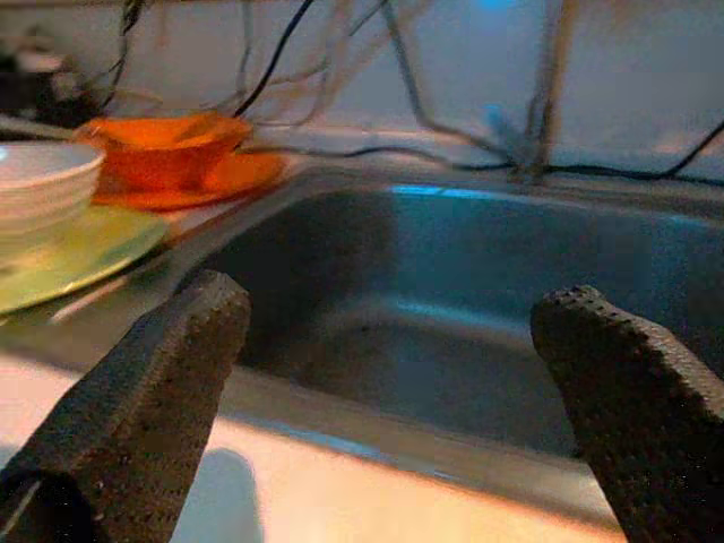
Measure the spot at pixel (635, 49) to the sink basin at (454, 316), straight line. Use cm.
34.3 centimeters

closest to cam between the spot at pixel (270, 405) and the sink basin at (454, 316)?
The spot at pixel (270, 405)

Between the spot at pixel (93, 167) and the spot at pixel (313, 493), which is nearer the lens?
The spot at pixel (313, 493)

how far behind the spot at pixel (635, 49), depth-wise, is the spot at pixel (468, 130)? Use cm.
8.8 centimeters

